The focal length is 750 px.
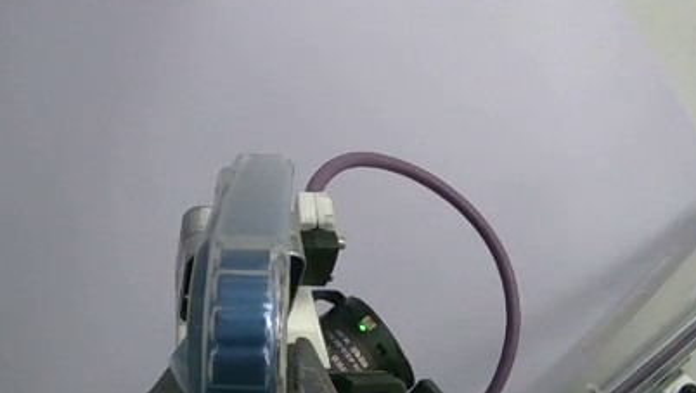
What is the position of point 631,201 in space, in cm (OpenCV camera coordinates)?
(34.0, 0.8, 93.4)

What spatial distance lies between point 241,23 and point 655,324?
634 mm

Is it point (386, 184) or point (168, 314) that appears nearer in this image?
point (168, 314)

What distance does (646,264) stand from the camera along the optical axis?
952mm

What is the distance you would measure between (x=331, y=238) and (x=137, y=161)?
1.767 feet

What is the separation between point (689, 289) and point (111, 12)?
30.73 inches

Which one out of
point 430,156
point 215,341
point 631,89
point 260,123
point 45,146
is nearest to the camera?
point 215,341

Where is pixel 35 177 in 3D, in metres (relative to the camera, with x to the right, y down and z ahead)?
(-0.317, -0.019, 0.737)

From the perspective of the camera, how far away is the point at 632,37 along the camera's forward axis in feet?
2.989

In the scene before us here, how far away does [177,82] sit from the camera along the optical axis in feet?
2.510

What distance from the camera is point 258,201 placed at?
10.9 cm

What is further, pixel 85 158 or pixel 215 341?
pixel 85 158

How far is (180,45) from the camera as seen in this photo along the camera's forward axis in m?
0.763

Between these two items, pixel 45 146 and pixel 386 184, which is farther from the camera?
pixel 386 184

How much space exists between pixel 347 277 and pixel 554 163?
10.95 inches

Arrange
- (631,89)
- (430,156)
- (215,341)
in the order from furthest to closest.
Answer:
1. (631,89)
2. (430,156)
3. (215,341)

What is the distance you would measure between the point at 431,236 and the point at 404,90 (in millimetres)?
165

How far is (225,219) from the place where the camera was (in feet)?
0.335

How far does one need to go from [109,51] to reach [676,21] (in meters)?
0.675

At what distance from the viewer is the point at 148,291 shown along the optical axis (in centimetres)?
76.8

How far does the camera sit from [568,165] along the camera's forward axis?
900 mm

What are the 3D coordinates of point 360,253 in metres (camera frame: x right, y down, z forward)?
(0.013, 0.065, 0.837)

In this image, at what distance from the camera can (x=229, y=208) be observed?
0.106 metres
